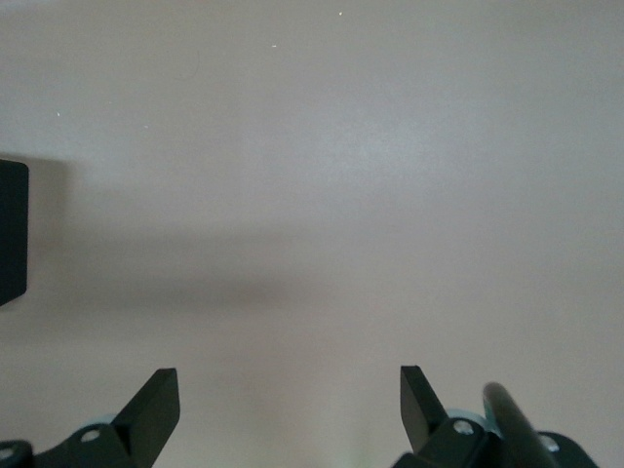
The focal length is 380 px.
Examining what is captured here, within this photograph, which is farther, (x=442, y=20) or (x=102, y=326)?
(x=102, y=326)

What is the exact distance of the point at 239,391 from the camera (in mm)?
666

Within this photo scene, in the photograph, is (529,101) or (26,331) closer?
(529,101)

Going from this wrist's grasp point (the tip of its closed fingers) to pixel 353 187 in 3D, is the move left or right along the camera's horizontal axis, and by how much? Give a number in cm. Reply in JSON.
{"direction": "right", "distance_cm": 7.5}

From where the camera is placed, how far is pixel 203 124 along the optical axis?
60.4cm

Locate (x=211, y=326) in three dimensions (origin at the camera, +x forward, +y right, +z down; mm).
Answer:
(650, -178, 156)

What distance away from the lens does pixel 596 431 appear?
2.225 feet

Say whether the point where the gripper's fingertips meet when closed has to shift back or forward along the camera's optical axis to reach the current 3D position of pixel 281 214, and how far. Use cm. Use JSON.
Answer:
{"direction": "forward", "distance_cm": 46.0}

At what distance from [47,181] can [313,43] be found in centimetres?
48.8

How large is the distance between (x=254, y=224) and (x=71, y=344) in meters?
0.389

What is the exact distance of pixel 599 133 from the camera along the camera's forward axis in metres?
0.607

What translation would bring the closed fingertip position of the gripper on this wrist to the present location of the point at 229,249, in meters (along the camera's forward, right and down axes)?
(0.468, -0.131, -0.037)

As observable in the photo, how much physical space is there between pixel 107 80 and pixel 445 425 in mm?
681

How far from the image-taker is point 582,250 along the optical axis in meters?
0.633

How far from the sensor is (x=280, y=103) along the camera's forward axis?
600 mm

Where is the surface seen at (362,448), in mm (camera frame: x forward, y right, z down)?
(682, 87, 387)

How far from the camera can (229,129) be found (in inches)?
23.83

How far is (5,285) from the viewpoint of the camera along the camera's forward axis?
0.580 meters

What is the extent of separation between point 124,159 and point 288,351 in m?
0.422

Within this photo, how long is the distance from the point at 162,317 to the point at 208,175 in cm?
25.8

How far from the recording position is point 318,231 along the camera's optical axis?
62.8cm

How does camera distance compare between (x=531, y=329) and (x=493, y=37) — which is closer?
(x=493, y=37)

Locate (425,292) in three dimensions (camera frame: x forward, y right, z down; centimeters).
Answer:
(64.2, 18.9, 9.6)

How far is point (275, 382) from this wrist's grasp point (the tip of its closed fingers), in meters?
0.542

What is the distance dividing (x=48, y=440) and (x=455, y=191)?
842 millimetres
